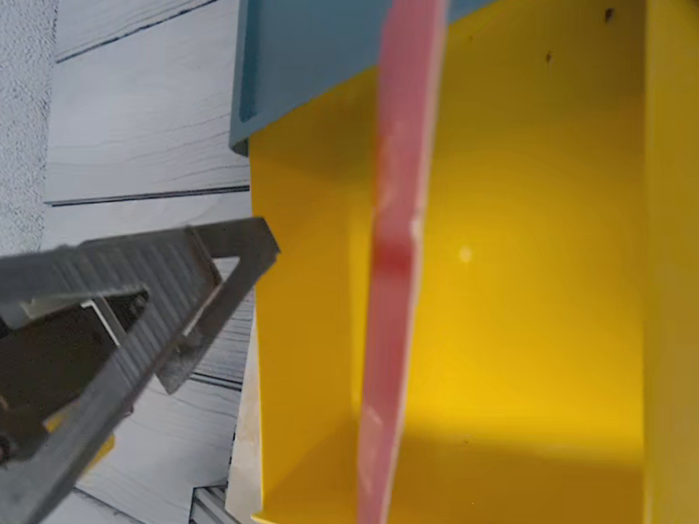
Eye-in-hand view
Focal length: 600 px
Range to the surface at 654,277? Report lengths in mm. Roughly is fine. Number only. -> 135
Of the surface at 569,444 and the surface at 298,516, which has the smaller depth? -> surface at 569,444
Range to the surface at 648,386? Report lengths in mm. Roughly is fine. Number only. -> 131
